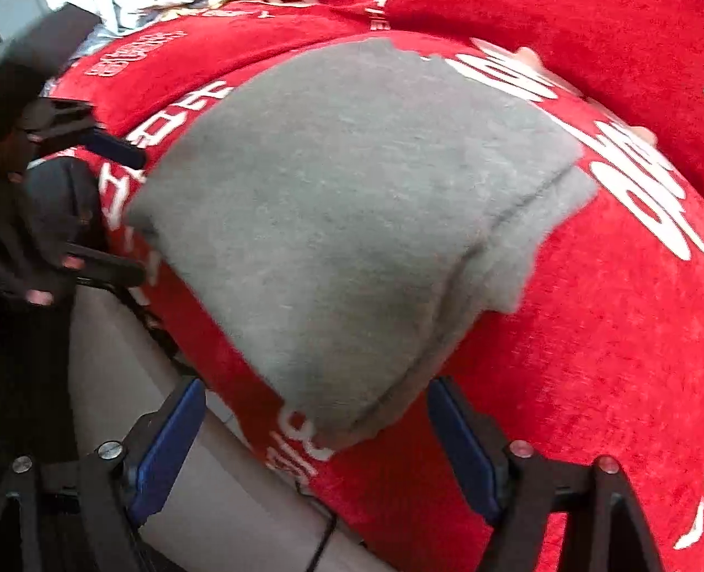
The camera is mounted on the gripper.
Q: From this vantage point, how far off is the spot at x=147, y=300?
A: 255mm or so.
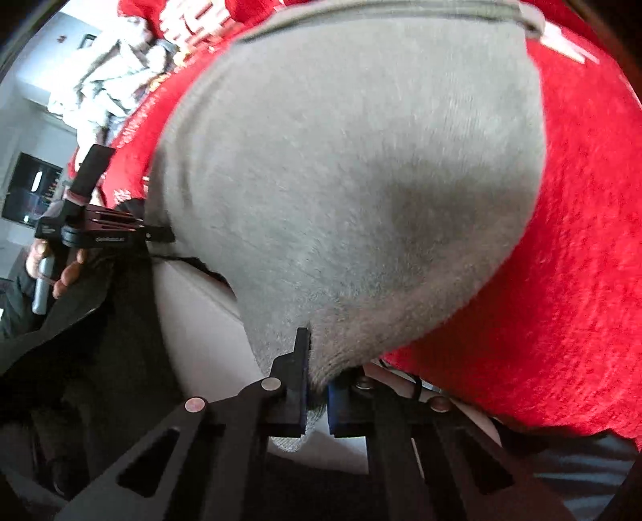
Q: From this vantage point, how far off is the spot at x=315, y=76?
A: 138mm or so.
